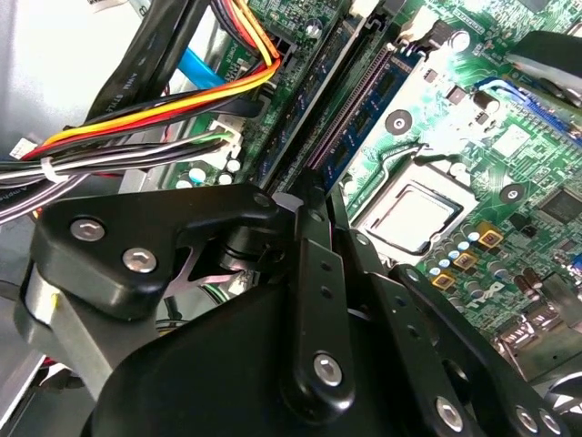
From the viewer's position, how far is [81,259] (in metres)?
0.07

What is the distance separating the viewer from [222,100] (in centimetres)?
11.5

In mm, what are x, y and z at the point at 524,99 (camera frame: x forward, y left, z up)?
(139, -91, 45)

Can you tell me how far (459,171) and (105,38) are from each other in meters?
0.17

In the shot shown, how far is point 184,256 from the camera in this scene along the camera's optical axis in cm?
10.1

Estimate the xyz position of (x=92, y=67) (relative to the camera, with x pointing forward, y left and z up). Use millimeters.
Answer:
(167, 93, 69)

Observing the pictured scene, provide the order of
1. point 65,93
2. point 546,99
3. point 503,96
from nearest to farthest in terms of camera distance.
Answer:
point 546,99 → point 503,96 → point 65,93

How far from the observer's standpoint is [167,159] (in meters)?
0.12

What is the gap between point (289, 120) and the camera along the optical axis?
0.15 meters

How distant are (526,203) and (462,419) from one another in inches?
6.12

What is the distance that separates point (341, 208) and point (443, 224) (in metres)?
0.07

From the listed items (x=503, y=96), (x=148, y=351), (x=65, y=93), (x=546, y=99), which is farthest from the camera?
(x=65, y=93)

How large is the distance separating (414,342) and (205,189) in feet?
0.23

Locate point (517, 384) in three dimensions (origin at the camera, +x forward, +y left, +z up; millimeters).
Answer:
(88, -57, -42)

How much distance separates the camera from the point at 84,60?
16.6cm

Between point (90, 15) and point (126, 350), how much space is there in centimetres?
15.2

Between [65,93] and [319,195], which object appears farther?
[65,93]

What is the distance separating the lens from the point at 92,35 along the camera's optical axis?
6.28 inches

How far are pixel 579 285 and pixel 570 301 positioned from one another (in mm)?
12

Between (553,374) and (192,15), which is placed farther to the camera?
(553,374)

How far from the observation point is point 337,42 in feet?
0.41

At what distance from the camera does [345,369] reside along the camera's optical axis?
6.9 centimetres

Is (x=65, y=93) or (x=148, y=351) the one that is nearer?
(x=148, y=351)
